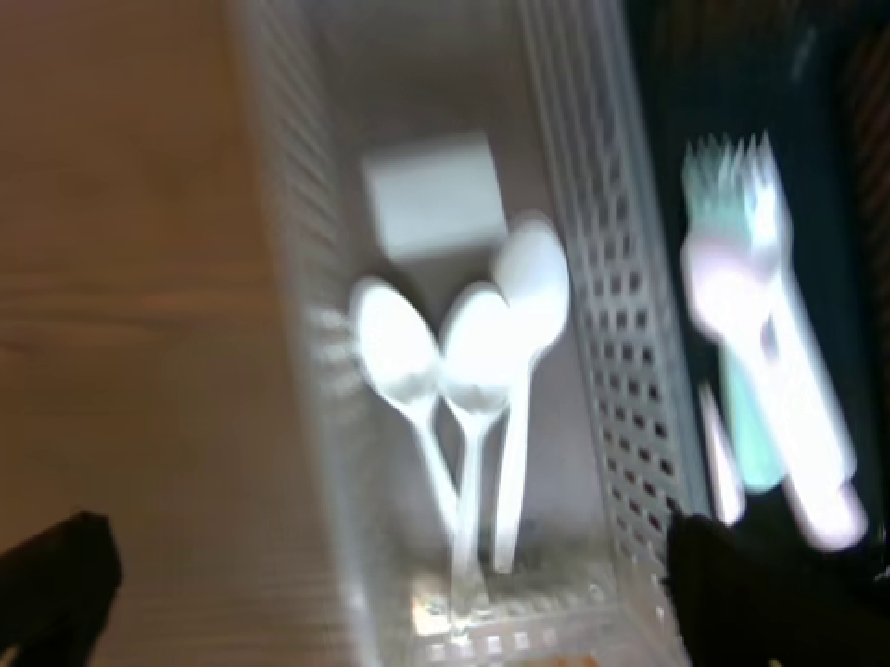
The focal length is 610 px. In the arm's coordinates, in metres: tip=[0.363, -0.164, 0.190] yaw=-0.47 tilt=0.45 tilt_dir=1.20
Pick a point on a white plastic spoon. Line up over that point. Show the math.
White plastic spoon: pixel (531, 271)
Going straight down, the gripper lands at: (400, 400)
Offset right in the image ≈ 0.061 m
Offset up in the image ≈ 0.063 m
Image right, in the arm's axes = (cos(yaw), sin(yaw)) = (cos(-0.47), sin(-0.47)) = (0.892, -0.453)
Image up, in the arm's axes = (-sin(yaw), cos(yaw)) = (0.453, 0.892)
Move = offset right × image right + offset up × image up = 0.061 × (0.892, -0.453) + 0.063 × (0.453, 0.892) = (0.083, 0.029) m
New position = tip + move = (0.363, -0.164) + (0.083, 0.029) = (0.446, -0.135) m
Distance to move = √(0.083² + 0.029²) = 0.088 m
Lined up before moving (within 0.02 m)? 0.088 ≥ 0.02, so no
